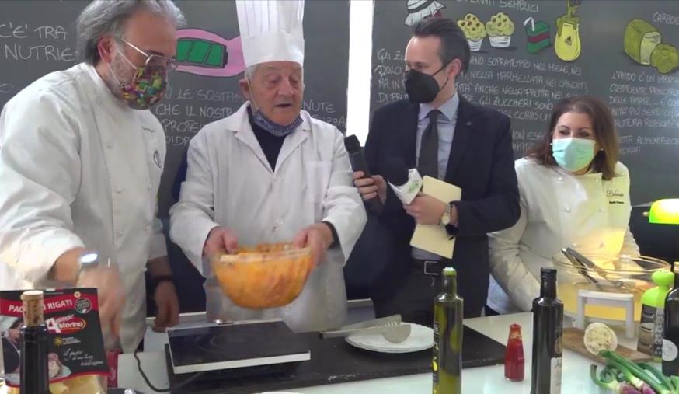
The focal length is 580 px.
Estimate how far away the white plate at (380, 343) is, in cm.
137.3
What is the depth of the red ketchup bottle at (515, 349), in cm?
124.5
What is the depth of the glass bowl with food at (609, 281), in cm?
147.9
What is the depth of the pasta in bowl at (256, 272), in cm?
133.6
